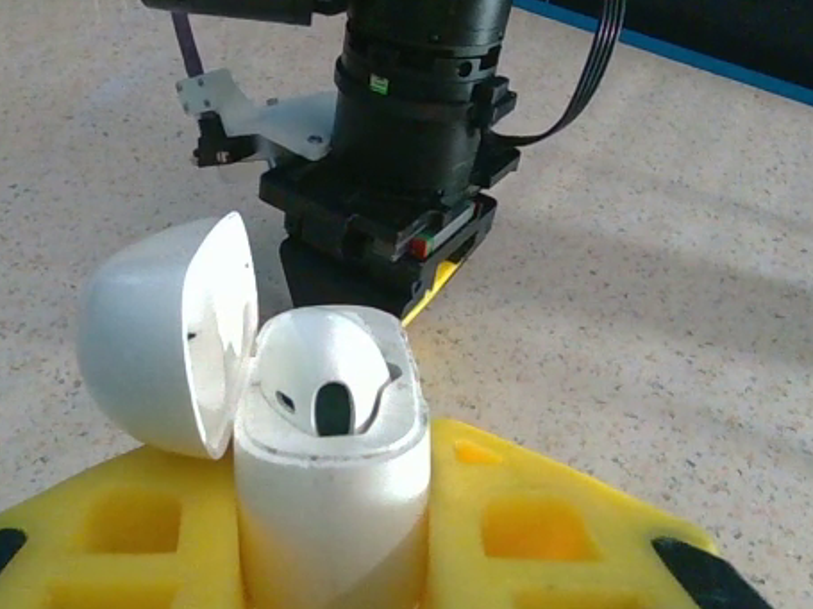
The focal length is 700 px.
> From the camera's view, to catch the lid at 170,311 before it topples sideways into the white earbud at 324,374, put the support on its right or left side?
right
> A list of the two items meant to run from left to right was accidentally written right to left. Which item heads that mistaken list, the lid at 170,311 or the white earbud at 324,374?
the white earbud
